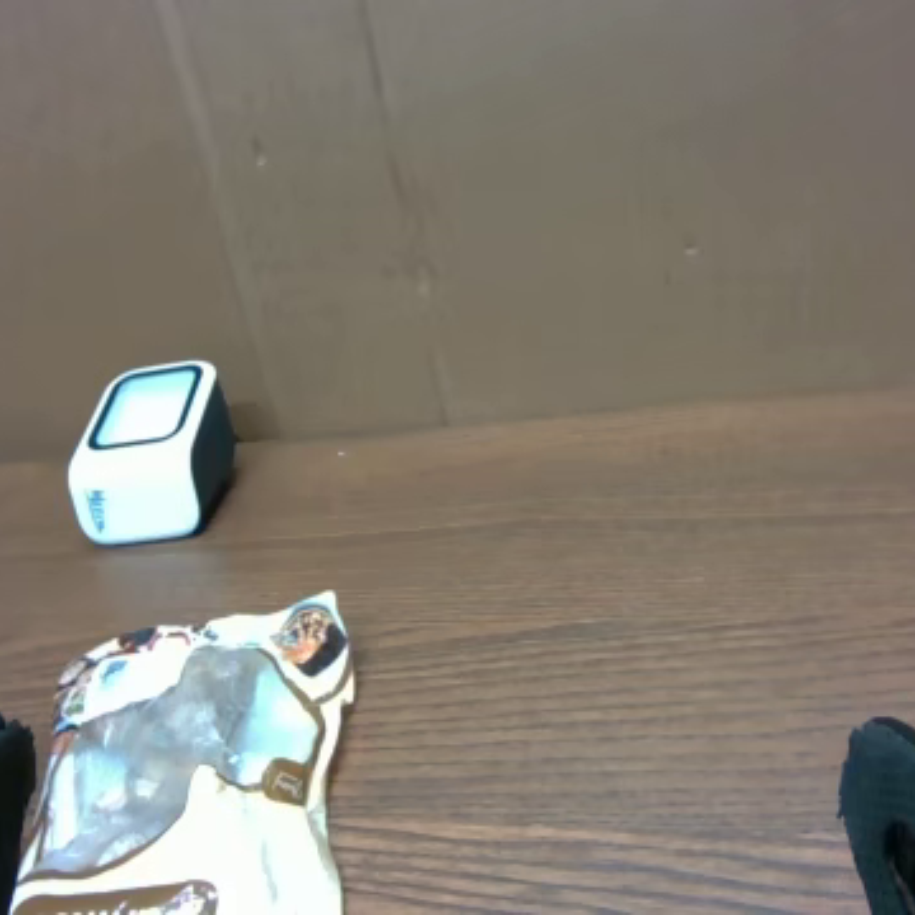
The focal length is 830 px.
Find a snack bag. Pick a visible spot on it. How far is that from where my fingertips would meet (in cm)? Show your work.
Where the fingertips would meet: pixel (451, 757), depth ≈ 9.5 cm
Snack bag: pixel (196, 720), depth ≈ 34.8 cm
Forward = object depth - fingertip depth = 34.8 - 9.5 = 25.3 cm
Right of the fingertips ≈ -10.8 cm
Down from the fingertips ≈ 7.8 cm
Straight-line distance = √(forward² + right² + down²) = √(25.3² + (-10.8)² + 7.8²) = 28.6 cm
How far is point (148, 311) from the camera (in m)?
0.68
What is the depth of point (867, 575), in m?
0.40
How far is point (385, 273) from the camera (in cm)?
61.9
